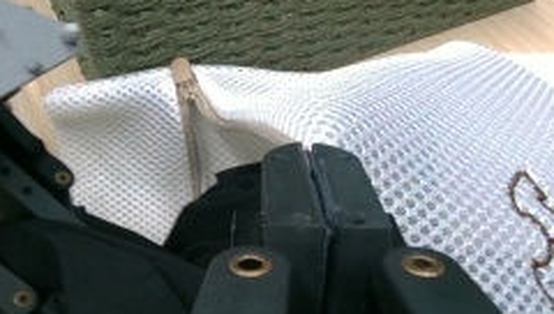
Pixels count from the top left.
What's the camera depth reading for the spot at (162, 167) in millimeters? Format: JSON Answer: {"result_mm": 214}
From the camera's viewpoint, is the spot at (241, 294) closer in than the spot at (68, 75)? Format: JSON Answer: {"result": true}
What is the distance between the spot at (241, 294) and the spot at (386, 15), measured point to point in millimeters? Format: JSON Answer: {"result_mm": 317}
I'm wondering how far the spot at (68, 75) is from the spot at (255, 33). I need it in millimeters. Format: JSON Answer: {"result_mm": 146}
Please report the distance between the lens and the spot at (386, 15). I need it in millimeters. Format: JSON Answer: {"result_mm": 350}
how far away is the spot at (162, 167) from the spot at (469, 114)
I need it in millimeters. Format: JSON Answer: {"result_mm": 128}
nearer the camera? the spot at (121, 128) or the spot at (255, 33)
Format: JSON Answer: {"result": "spot at (121, 128)"}
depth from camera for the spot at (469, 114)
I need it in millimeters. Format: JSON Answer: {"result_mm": 200}
